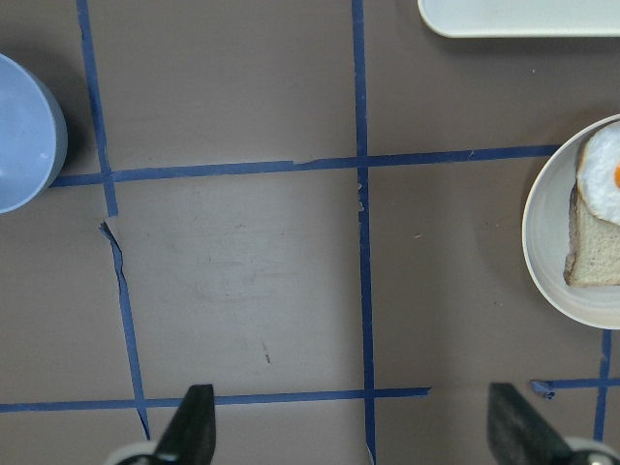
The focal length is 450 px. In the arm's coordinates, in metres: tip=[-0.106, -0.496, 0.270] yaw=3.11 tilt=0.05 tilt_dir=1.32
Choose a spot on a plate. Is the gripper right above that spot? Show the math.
Plate: at (591, 305)
Spot straight below the gripper: (330, 247)
Error right in the picture ≈ 0.251 m
Error up in the picture ≈ -0.061 m
Picture right, in the arm's axes = (cos(yaw), sin(yaw)) = (cos(3.11), sin(3.11)) = (-1.000, 0.032)
Picture up, in the arm's axes = (-sin(yaw), cos(yaw)) = (-0.032, -1.000)
Move = error right * picture right + error up * picture up = 0.251 * (-1.000, 0.032) + (-0.061) * (-0.032, -1.000) = (-0.249, 0.069) m
New position = tip + move = (-0.106, -0.496) + (-0.249, 0.069) = (-0.355, -0.427) m
Length of the move = sqrt((-0.249)^2 + 0.069^2) = 0.258 m
Lined up (within 0.02 m)? 0.258 >= 0.02, so no
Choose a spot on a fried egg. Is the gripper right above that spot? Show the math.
Fried egg: at (599, 165)
Spot straight below the gripper: (330, 247)
Error right in the picture ≈ 0.234 m
Error up in the picture ≈ 0.074 m
Picture right, in the arm's axes = (cos(yaw), sin(yaw)) = (cos(3.11), sin(3.11)) = (-1.000, 0.032)
Picture up, in the arm's axes = (-sin(yaw), cos(yaw)) = (-0.032, -1.000)
Move = error right * picture right + error up * picture up = 0.234 * (-1.000, 0.032) + 0.074 * (-0.032, -1.000) = (-0.236, -0.067) m
New position = tip + move = (-0.106, -0.496) + (-0.236, -0.067) = (-0.342, -0.563) m
Length of the move = sqrt((-0.236)^2 + (-0.067)^2) = 0.245 m
Lined up (within 0.02 m)? 0.245 >= 0.02, so no
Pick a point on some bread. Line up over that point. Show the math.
Bread: at (593, 259)
Spot straight below the gripper: (330, 247)
Error right in the picture ≈ 0.243 m
Error up in the picture ≈ -0.012 m
Picture right, in the arm's axes = (cos(yaw), sin(yaw)) = (cos(3.11), sin(3.11)) = (-1.000, 0.032)
Picture up, in the arm's axes = (-sin(yaw), cos(yaw)) = (-0.032, -1.000)
Move = error right * picture right + error up * picture up = 0.243 * (-1.000, 0.032) + (-0.012) * (-0.032, -1.000) = (-0.243, 0.020) m
New position = tip + move = (-0.106, -0.496) + (-0.243, 0.020) = (-0.349, -0.476) m
Length of the move = sqrt((-0.243)^2 + 0.020^2) = 0.244 m
Lined up before moving (within 0.02 m)? 0.244 >= 0.02, so no
